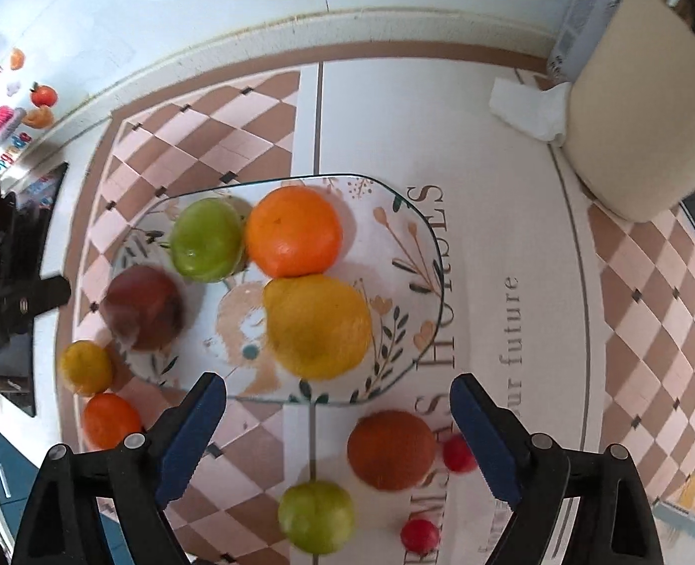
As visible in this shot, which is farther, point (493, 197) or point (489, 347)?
point (493, 197)

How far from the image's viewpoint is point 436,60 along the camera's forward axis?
0.874ft

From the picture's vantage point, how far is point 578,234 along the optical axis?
0.699ft

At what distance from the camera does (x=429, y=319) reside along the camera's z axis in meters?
0.188

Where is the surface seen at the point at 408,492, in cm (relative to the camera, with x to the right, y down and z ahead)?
(4.7, 15.5, 18.7)

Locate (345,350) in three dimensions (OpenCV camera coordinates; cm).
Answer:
(-0.1, 3.6, 16.1)

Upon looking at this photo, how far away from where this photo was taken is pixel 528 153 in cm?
23.3

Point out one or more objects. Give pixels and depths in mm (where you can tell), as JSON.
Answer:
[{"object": "large yellow citrus", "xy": [317, 325], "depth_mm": 157}, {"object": "beige container", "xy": [638, 118]}, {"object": "crumpled tissue", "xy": [529, 108], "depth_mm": 231}, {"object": "green apple", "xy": [206, 240], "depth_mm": 184}, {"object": "brown-red fruit", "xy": [391, 449], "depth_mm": 153}]

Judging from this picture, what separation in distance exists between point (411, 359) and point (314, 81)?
11.22 inches

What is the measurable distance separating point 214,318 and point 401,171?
0.191 m

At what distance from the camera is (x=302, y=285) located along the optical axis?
17.0 centimetres

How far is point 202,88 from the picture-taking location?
296 mm

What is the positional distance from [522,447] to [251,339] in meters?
0.192

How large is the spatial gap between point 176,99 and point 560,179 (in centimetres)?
44.2

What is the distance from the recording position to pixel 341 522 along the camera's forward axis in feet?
0.496

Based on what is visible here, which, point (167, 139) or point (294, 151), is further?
point (167, 139)

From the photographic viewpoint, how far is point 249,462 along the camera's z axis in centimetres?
20.4

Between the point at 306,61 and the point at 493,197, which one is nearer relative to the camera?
the point at 493,197
